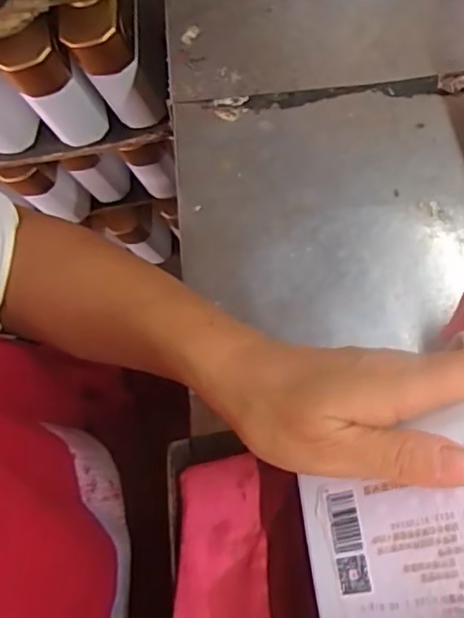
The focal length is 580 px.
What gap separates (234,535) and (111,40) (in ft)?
1.396

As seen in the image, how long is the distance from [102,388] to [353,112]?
29.4cm

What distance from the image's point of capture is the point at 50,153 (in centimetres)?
66.1

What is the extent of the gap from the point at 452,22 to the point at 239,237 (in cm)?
26.1

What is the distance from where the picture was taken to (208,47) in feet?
1.515

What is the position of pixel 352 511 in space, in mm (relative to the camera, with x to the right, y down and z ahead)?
(53, 84, 255)

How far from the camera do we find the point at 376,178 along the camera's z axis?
40.5cm

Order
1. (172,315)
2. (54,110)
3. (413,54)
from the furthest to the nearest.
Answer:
1. (54,110)
2. (413,54)
3. (172,315)

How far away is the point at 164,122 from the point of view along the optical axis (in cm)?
62.5

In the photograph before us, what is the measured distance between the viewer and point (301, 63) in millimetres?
445

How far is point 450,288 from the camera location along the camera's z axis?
0.370m

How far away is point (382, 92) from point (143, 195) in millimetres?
441

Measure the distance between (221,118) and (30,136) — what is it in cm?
29.1

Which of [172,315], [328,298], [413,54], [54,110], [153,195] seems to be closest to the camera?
[172,315]

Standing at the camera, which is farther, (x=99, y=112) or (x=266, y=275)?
(x=99, y=112)

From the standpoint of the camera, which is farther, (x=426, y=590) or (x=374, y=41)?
(x=374, y=41)

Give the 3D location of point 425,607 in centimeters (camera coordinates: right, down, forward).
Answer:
(7.5, 11.2, 23.1)

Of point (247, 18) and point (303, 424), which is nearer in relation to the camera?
point (303, 424)

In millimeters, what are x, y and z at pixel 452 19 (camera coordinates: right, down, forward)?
(184, -245, 433)

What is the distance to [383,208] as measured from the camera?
39.7 cm

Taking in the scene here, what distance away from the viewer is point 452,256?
1.236 feet

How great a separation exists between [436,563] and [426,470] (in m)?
0.037

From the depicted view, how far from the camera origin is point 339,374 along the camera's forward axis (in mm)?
247
